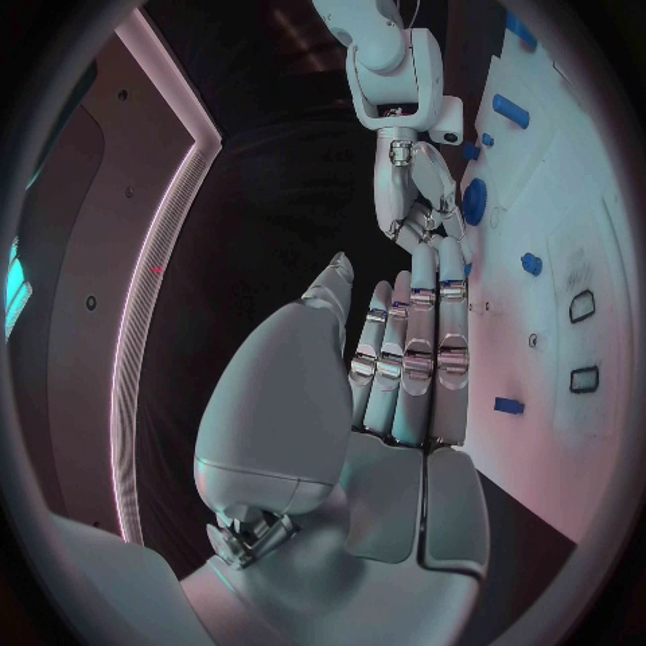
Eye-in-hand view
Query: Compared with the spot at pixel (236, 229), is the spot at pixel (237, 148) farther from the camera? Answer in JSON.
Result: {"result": true}
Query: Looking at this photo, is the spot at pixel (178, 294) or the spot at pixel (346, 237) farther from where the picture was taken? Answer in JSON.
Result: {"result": "spot at pixel (178, 294)"}
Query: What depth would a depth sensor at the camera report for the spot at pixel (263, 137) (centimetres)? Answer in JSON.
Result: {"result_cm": 91.2}
